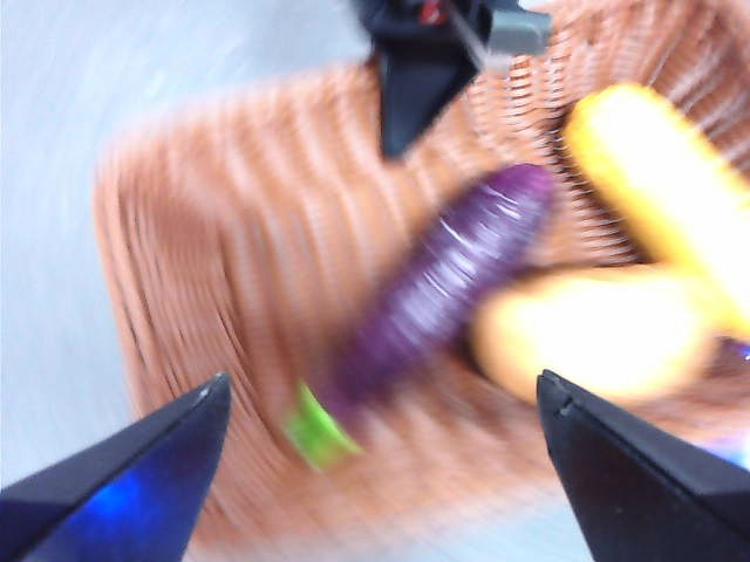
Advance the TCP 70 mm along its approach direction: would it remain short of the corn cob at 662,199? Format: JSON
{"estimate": true}
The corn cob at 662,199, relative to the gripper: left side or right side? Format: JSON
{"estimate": "right"}
